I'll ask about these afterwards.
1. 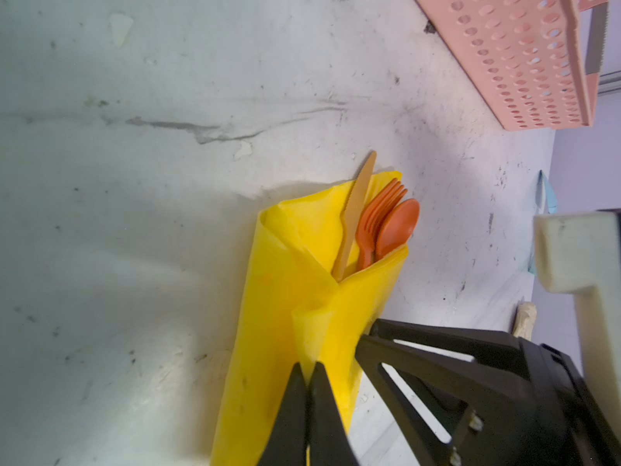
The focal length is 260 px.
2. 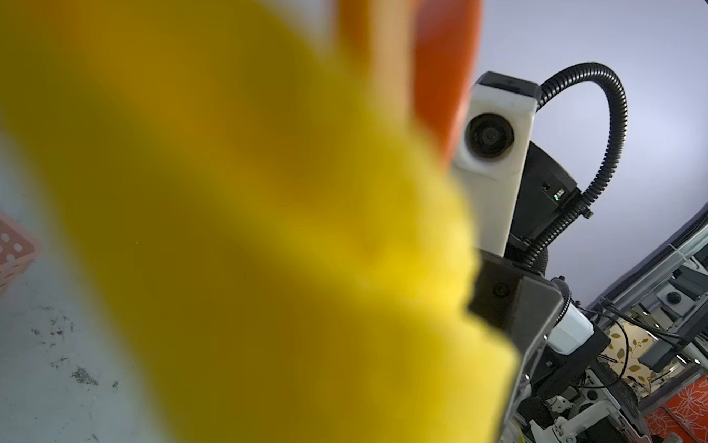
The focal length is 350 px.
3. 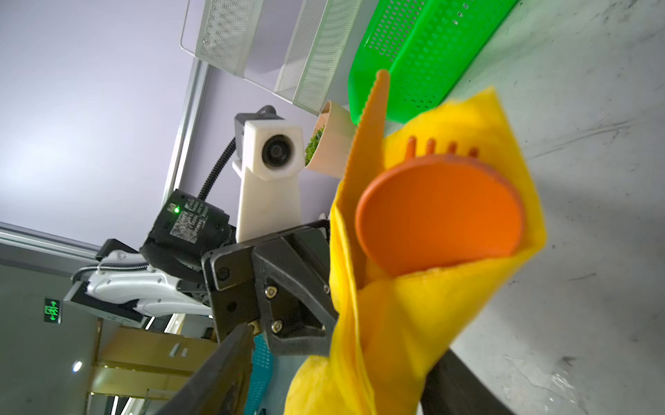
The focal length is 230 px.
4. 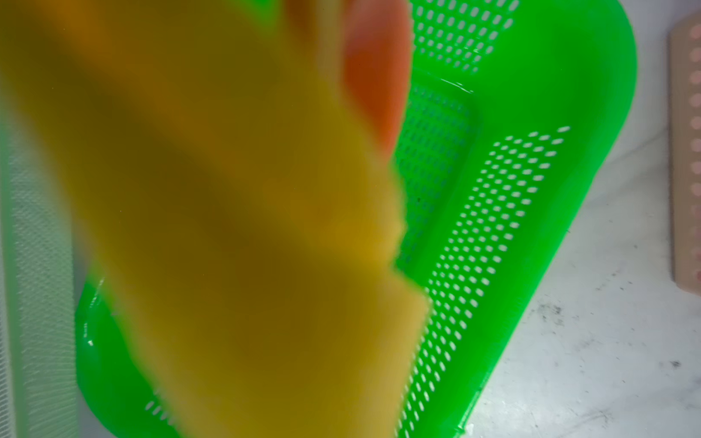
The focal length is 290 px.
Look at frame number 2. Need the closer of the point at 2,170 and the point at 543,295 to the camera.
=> The point at 543,295.
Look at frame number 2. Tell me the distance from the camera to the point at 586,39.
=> 0.621 metres.
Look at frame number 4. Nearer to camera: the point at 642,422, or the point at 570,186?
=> The point at 570,186.
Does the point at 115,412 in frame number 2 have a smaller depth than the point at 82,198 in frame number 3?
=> Yes.
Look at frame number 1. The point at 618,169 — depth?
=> 0.562 metres.
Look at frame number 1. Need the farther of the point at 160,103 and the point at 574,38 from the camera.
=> The point at 574,38.
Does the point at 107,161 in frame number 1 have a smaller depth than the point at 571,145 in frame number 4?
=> Yes.
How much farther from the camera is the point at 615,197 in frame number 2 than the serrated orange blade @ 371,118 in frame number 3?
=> 0.588 metres.
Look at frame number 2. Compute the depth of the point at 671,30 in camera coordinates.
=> 0.590 metres.
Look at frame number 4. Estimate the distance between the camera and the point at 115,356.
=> 0.215 metres.
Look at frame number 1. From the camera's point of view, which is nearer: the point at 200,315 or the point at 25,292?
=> The point at 25,292.
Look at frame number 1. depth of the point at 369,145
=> 0.177 metres.
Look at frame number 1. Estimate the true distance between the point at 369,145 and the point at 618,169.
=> 0.736 metres.
